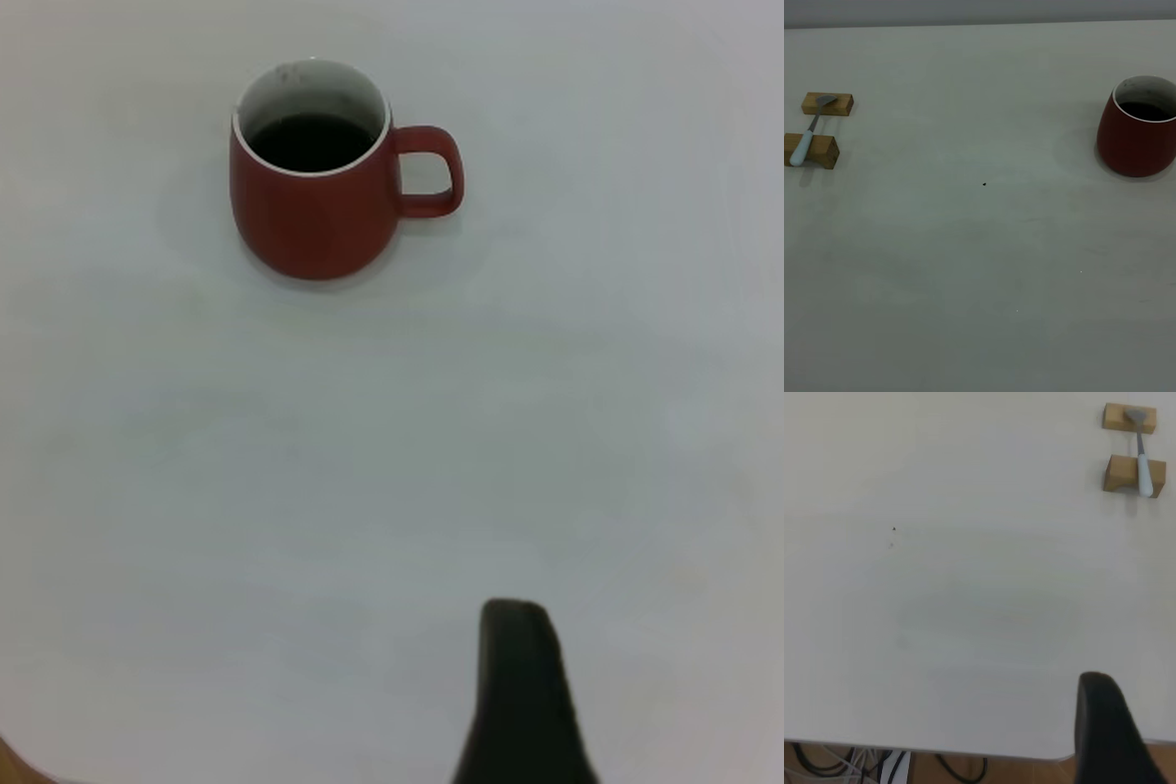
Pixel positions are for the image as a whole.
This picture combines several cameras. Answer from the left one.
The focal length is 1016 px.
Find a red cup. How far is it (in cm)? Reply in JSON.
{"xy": [317, 191], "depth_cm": 50.4}
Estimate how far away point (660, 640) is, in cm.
48.7
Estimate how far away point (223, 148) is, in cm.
63.0
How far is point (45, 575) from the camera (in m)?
0.50
